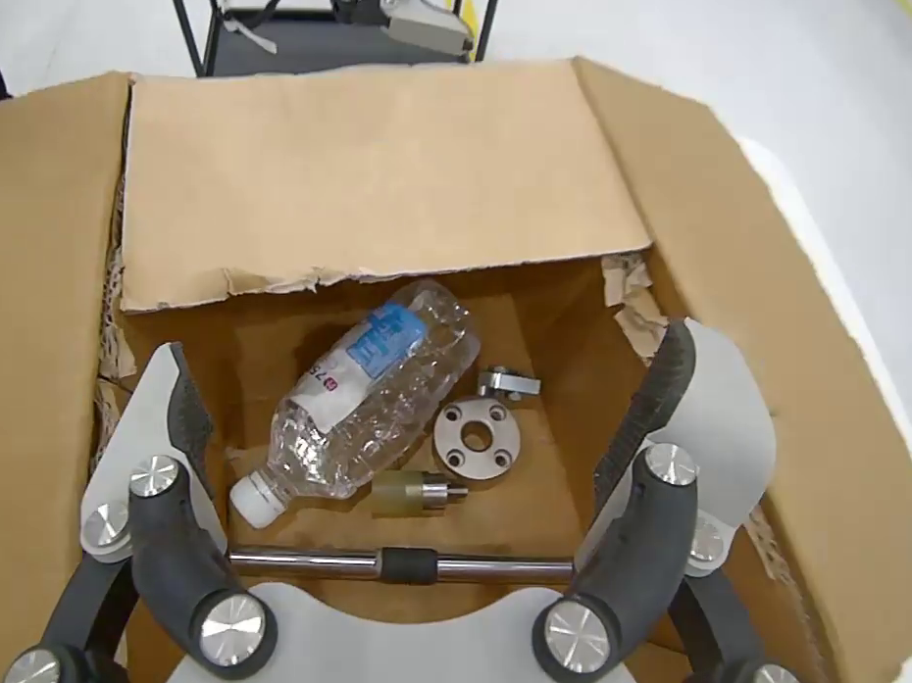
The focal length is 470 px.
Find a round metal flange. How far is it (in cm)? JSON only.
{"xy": [473, 439], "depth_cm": 31.8}
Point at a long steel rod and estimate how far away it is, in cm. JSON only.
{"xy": [404, 565], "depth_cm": 27.1}
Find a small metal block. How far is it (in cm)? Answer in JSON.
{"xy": [510, 382], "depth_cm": 32.5}
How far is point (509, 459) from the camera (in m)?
0.31
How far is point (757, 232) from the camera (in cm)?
23.2
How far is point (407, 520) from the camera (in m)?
0.30
